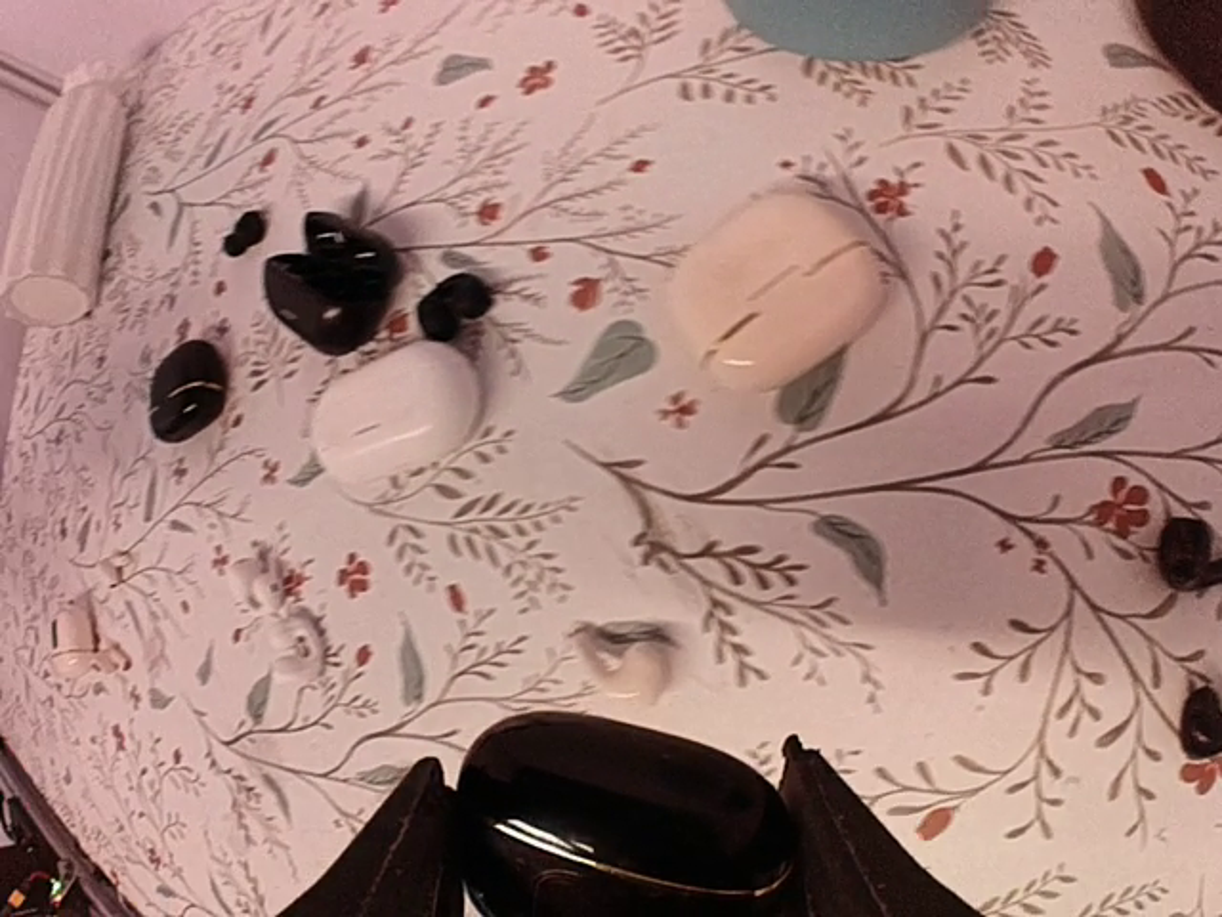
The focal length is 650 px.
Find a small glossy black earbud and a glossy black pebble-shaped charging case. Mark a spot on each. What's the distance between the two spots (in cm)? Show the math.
Small glossy black earbud: at (461, 297), depth ≈ 20.6 cm
Glossy black pebble-shaped charging case: at (188, 381), depth ≈ 25.5 cm
Difference across the image ≈ 14.7 cm
Depth difference = 25.5 - 20.6 = 4.9 cm
Total distance = sqrt(difference across the image^2 + depth difference^2) = sqrt(14.7^2 + 4.9^2) = 15.5 cm
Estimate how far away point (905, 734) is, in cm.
14.4
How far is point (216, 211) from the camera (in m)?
0.31
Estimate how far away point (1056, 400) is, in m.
0.14
